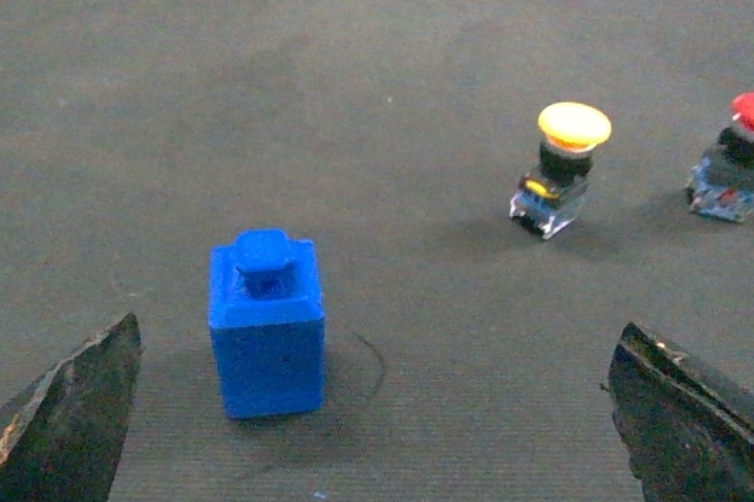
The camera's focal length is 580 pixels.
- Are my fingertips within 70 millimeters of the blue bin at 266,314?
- No
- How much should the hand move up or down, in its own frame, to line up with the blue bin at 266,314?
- 77 millimeters down
